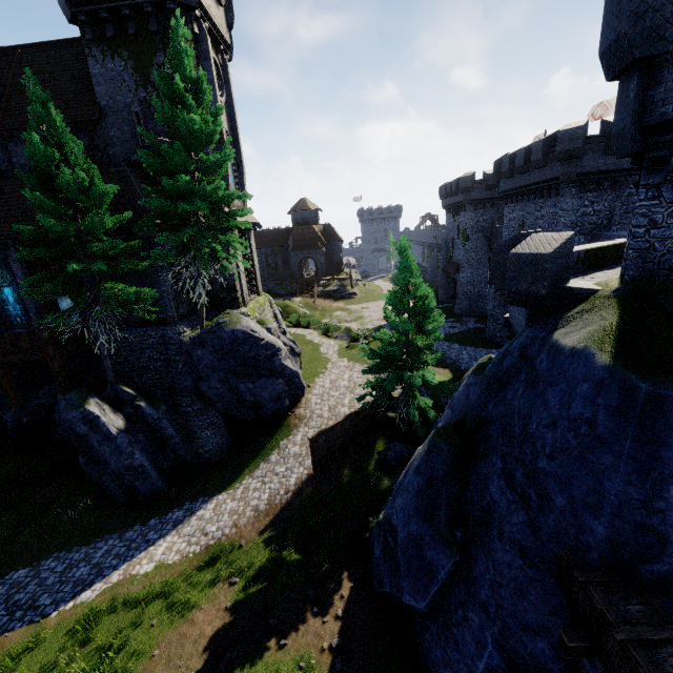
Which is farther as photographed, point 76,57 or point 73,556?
point 76,57

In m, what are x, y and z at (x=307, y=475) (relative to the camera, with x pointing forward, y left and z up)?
(16.98, 1.46, -7.03)

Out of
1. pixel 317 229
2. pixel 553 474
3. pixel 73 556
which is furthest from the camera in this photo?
pixel 317 229

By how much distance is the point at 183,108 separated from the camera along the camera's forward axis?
14.1 metres

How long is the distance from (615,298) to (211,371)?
16823 mm

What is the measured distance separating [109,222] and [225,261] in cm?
514

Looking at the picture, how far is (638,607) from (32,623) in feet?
61.0

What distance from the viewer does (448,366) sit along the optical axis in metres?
29.5

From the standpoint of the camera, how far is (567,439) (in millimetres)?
7367

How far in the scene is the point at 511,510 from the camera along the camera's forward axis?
827 centimetres

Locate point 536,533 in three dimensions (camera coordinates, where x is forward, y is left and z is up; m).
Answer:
(7.63, -4.54, -4.47)

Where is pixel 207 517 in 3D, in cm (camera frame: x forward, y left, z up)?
(1603, 614, -864)

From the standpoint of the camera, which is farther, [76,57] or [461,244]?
[461,244]

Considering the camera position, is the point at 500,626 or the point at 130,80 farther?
the point at 130,80

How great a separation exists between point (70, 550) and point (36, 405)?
9.00m

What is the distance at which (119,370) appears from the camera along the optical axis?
66.2 ft

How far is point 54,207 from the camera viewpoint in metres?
14.0

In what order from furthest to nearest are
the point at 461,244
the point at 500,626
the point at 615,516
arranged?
the point at 461,244
the point at 500,626
the point at 615,516

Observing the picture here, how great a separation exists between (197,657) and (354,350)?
2053 centimetres

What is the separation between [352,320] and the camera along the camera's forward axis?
4550 cm

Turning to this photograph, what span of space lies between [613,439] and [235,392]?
16607 millimetres

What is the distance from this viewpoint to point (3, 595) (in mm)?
13461

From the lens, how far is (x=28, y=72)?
524 inches
